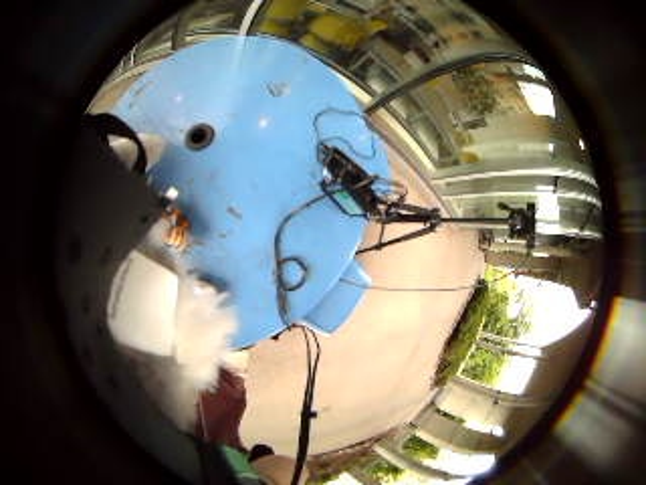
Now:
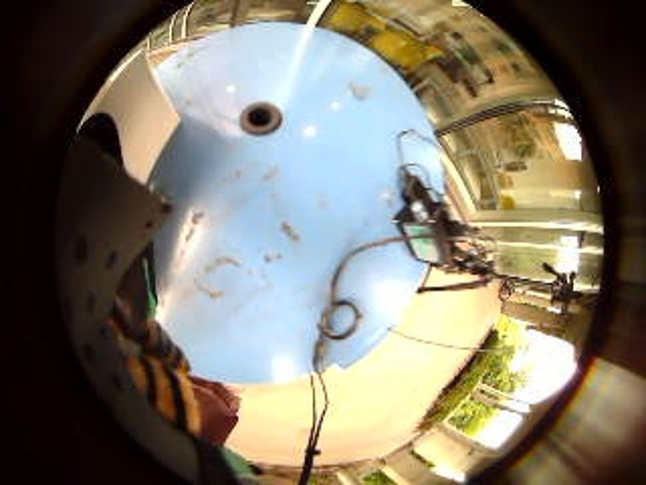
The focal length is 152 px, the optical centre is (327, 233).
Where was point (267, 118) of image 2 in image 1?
[204, 135]
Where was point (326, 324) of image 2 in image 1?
[278, 280]
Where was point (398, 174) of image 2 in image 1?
[317, 149]
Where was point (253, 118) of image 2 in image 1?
[194, 138]
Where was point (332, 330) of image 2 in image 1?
[286, 284]
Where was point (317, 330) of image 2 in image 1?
[273, 286]
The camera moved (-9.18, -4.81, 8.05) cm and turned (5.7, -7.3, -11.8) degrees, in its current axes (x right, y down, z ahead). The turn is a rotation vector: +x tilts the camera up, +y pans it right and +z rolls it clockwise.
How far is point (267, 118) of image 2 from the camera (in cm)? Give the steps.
Match in image 1: (204, 135)
Lens distortion: too large to triangulate
Depth by eye: about 20.6 cm
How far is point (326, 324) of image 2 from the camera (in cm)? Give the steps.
Match in image 1: (278, 280)
Lens distortion: too large to triangulate
Depth by eye: about 26.4 cm
